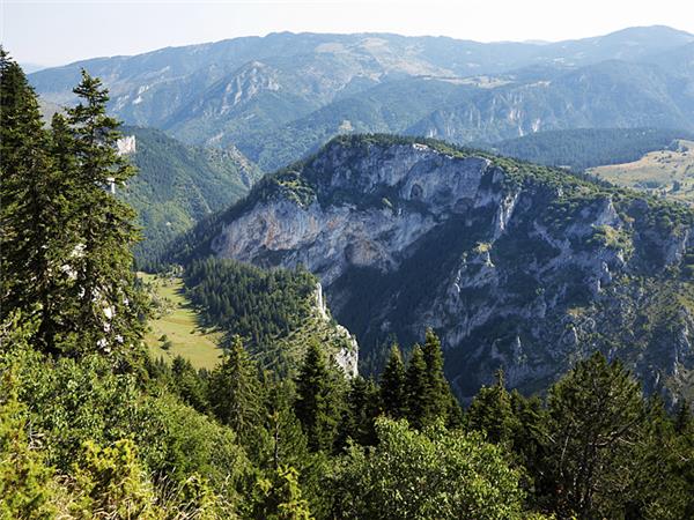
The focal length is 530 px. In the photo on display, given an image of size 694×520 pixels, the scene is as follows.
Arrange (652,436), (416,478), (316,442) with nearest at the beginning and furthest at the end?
(416,478)
(652,436)
(316,442)

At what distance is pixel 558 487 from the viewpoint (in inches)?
1768

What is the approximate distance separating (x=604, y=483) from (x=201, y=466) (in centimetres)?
2811

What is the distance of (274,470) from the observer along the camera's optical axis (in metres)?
22.5

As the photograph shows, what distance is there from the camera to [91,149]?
96.0 feet

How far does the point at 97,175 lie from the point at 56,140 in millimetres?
3008

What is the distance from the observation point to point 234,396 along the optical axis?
6438cm

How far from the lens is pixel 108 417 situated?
2155 centimetres

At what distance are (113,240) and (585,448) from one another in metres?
35.1

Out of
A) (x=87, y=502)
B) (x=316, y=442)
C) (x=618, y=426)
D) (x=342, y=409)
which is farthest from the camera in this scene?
(x=342, y=409)

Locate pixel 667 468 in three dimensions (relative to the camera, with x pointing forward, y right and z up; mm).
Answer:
(43750, 26726, -17384)

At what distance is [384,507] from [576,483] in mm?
21080

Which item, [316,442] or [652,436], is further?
[316,442]

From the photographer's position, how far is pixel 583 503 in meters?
38.6

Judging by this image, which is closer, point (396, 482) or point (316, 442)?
point (396, 482)

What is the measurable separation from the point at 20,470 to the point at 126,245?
19.2 meters

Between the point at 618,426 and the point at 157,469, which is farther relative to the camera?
the point at 618,426

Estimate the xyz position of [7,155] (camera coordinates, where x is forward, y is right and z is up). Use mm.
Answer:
(29297, -18929, 5837)

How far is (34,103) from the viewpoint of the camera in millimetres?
31891

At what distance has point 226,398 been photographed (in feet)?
217

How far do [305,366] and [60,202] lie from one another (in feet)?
140

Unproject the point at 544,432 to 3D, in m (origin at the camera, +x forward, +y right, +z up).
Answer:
(43.34, 16.27, -14.26)

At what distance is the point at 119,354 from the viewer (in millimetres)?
28500
